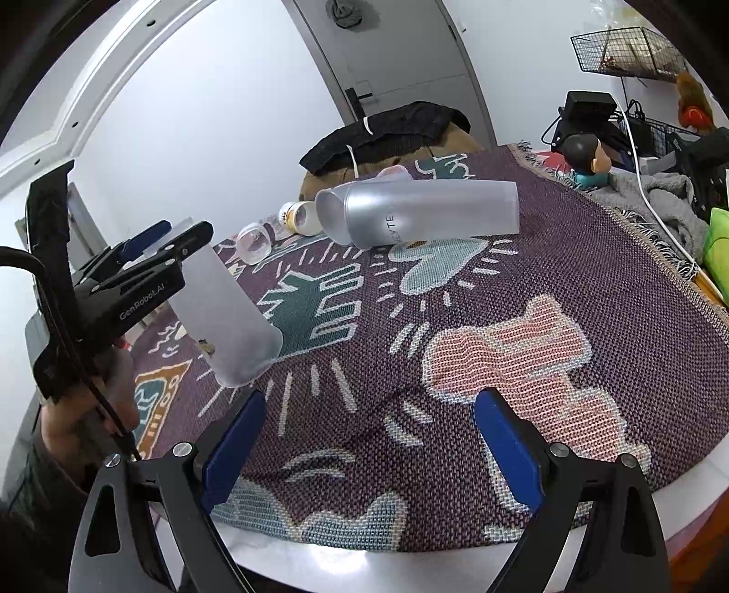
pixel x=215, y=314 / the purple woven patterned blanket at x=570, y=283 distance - 0.30 m
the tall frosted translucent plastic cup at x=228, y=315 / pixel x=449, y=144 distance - 0.62 m
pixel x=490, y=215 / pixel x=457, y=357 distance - 0.16 m
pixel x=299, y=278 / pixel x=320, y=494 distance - 0.29 m
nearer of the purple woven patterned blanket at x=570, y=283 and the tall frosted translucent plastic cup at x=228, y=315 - The purple woven patterned blanket
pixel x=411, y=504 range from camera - 0.12 m
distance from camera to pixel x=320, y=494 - 0.14 m
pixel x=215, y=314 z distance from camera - 0.22 m
